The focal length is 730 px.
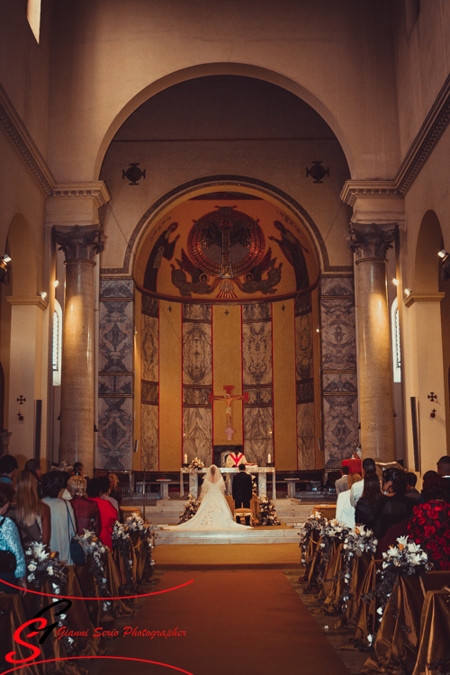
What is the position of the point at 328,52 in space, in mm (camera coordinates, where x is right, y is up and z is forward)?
(2011, 5559, 14242)

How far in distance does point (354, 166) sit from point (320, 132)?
6.03 meters

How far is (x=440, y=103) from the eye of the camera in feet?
35.1

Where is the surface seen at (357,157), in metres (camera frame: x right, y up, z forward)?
(2.53, 3.42, 13.91)

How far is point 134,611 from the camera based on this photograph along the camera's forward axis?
704 cm

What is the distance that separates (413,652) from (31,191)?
10423mm

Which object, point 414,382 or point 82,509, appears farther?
point 414,382

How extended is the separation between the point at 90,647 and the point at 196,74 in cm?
1188

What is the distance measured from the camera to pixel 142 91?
46.6 ft

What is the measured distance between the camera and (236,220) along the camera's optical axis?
22438 millimetres

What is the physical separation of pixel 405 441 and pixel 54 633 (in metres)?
9.66

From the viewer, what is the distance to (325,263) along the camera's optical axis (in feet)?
62.6

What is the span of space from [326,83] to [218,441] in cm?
1155

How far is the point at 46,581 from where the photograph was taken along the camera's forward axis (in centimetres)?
492

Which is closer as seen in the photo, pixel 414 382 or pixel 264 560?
pixel 264 560

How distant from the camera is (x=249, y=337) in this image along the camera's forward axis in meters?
22.8

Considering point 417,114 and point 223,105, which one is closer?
point 417,114

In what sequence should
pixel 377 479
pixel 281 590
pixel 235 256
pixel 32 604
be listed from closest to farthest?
pixel 32 604, pixel 377 479, pixel 281 590, pixel 235 256

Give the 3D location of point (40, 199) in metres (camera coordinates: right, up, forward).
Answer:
(-3.42, 2.57, 13.55)

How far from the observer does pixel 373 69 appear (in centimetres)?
1416

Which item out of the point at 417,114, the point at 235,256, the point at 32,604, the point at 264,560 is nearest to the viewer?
the point at 32,604

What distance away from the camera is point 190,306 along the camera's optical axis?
22.8 meters

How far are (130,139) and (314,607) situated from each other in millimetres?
15110
